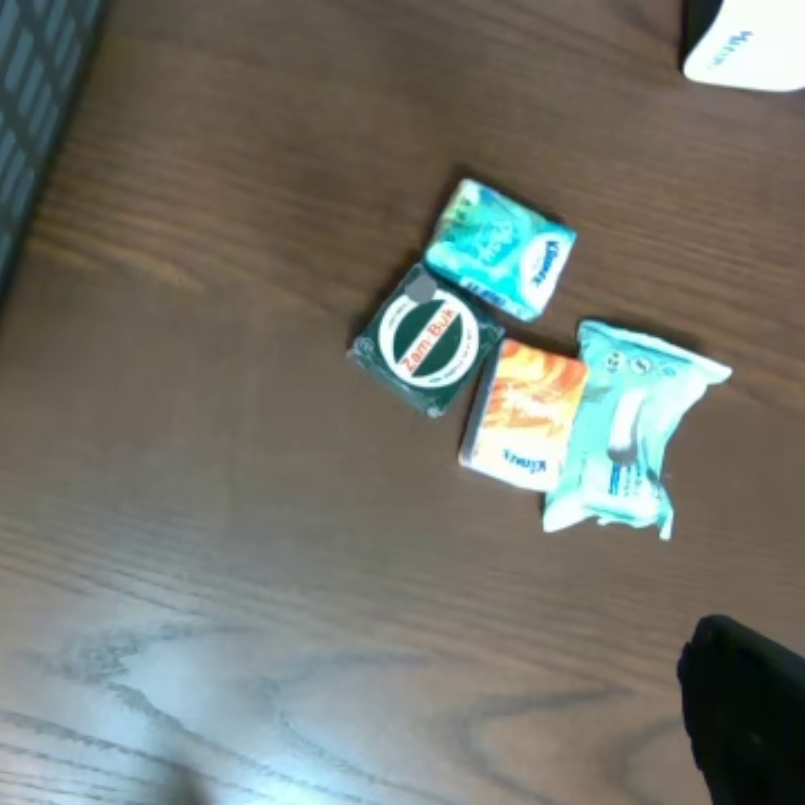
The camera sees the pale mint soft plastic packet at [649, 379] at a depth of 40.0 centimeters.
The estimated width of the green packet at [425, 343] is 6.3 centimeters.
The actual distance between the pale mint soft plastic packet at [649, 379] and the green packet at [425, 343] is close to 12.5 centimeters.
